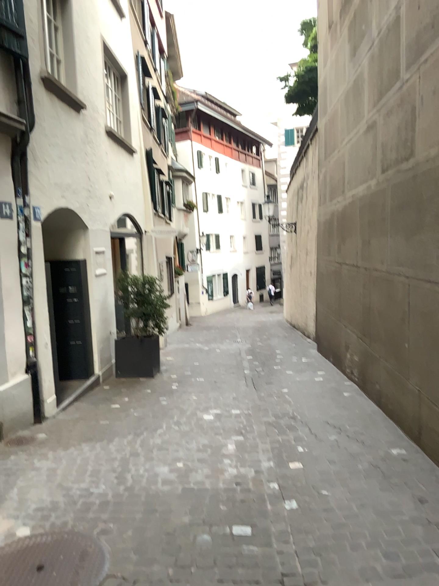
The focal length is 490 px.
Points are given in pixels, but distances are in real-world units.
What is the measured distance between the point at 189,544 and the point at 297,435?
1.96m

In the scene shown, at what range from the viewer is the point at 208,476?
363 centimetres

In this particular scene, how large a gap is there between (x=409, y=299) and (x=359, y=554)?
2.23 metres

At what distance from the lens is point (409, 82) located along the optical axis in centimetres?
398

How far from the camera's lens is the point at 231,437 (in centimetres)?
447

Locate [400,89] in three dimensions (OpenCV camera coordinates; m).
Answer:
(1.54, -1.73, 4.19)

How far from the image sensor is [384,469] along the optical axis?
3607 mm

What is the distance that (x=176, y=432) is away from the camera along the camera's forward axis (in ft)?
15.1

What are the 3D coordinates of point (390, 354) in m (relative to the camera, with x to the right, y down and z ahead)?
(1.62, 0.60, 4.64)

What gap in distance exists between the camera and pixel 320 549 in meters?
2.64

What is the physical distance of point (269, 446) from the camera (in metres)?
4.22

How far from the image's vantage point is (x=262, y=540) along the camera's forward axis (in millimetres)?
2754

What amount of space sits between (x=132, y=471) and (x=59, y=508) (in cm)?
68

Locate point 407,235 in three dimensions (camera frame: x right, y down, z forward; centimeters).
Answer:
(159, -47, 415)

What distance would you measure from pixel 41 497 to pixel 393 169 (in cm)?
390

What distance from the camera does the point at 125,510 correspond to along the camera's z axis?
3125 millimetres

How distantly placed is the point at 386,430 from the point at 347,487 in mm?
1251
